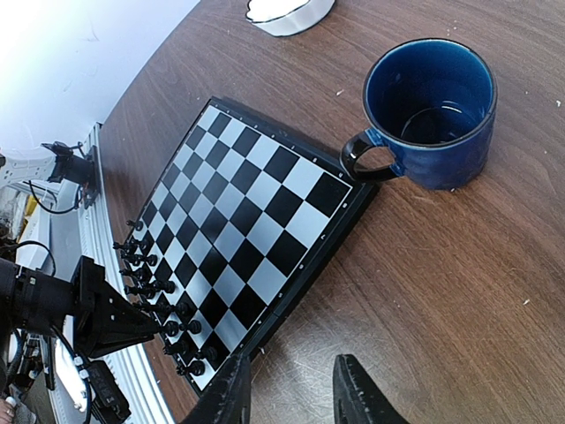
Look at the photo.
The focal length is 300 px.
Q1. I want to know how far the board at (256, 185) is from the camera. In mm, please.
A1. 304 mm or so.

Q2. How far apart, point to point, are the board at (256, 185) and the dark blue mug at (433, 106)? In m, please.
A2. They're about 0.186 m apart.

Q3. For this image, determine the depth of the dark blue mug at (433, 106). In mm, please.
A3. The depth is 227 mm.

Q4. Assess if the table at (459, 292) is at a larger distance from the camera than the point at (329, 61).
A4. No

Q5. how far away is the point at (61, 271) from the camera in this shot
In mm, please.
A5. Its depth is about 610 mm.

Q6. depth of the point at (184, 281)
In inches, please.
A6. The depth is 12.7 in.

